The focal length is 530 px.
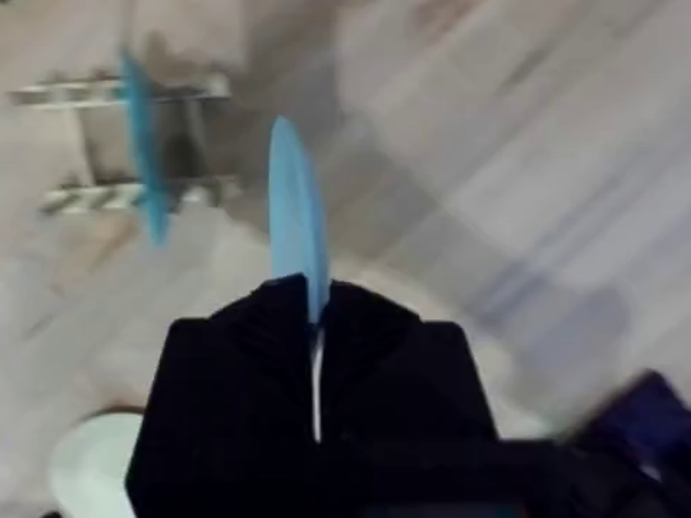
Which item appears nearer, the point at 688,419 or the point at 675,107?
the point at 675,107

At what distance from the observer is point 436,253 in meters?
0.417

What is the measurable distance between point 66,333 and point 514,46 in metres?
0.389

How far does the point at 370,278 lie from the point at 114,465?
25.5 centimetres

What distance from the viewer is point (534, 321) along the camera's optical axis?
1.475 ft

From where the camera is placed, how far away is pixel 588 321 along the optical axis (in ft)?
1.504

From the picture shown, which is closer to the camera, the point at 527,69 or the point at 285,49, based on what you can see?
the point at 285,49

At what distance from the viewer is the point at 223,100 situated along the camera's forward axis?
355 millimetres

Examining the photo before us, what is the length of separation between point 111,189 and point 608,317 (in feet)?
1.335

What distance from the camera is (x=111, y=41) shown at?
0.332m

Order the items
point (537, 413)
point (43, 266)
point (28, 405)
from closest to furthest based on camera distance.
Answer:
point (43, 266) < point (28, 405) < point (537, 413)

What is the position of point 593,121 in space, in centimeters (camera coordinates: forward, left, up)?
(41.0, -18.7, 10.4)

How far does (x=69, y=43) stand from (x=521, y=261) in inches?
14.32

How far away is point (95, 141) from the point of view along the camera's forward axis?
347 mm

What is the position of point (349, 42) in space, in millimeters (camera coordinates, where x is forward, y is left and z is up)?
(360, -2, 149)

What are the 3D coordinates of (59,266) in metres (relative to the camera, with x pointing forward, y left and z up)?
(0.367, 0.206, -0.006)

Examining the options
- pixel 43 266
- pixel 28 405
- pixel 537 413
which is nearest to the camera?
pixel 43 266

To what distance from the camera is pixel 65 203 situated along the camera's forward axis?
0.347 meters

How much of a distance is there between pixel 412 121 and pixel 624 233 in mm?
201

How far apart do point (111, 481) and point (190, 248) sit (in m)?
0.208

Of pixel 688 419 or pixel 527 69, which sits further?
pixel 688 419

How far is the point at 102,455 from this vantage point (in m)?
0.410

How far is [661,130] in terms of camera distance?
422 mm
